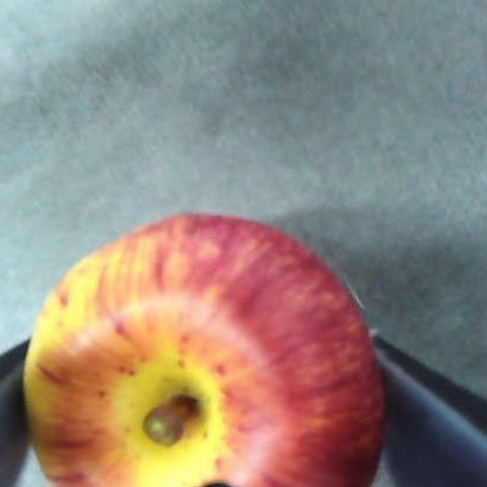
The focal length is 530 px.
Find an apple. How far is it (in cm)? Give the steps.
Location: (198, 357)
Endpoints: (25, 370), (378, 370)
Apparent size = 378 - 25 = 353 px
Physical size ≈ 6.6 cm
Distance = focal length * physical size / apparent size = 530 * 6.6 / 353 = 9.9 cm
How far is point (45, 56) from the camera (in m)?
0.167
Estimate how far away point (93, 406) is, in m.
0.094
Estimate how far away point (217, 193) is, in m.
0.153
